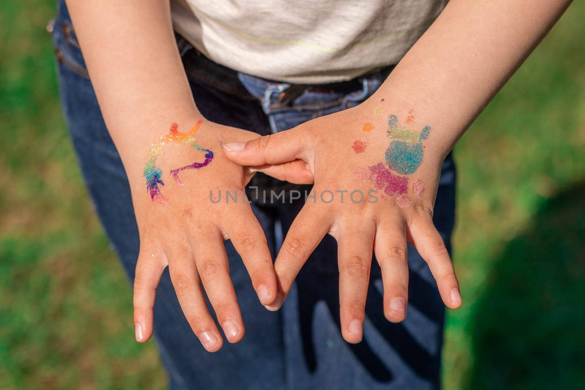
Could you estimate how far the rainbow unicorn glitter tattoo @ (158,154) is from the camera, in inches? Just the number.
15.2
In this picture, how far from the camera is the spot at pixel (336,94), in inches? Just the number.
17.4
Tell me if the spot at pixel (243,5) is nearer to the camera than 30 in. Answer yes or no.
Yes.
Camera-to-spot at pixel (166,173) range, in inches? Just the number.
15.1
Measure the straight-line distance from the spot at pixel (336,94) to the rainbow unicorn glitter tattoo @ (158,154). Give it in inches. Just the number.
4.7
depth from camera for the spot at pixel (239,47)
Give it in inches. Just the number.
16.5
